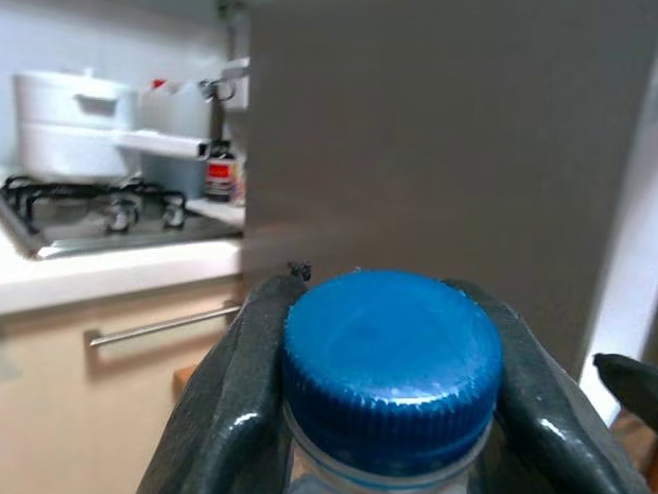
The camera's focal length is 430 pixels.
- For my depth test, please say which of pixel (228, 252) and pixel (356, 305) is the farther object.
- Pixel (228, 252)
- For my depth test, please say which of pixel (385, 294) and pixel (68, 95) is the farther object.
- Pixel (68, 95)
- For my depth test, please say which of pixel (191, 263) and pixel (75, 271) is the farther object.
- Pixel (191, 263)
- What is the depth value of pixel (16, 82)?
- ~72.0 centimeters
